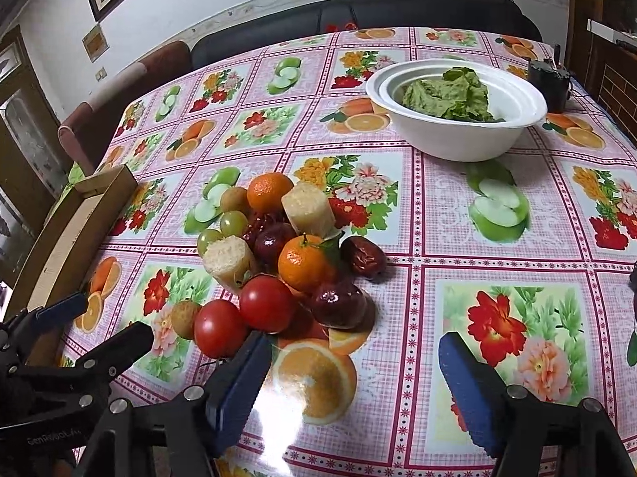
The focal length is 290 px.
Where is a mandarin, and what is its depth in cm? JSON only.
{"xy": [303, 262], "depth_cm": 15.2}
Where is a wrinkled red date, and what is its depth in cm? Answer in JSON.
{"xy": [365, 255], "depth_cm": 16.3}
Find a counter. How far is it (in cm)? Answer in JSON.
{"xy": [486, 237], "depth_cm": 17.6}
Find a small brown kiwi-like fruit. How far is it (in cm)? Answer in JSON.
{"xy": [184, 319], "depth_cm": 15.1}
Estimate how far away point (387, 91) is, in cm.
20.7
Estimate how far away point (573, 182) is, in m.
0.184
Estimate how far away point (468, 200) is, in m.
0.196
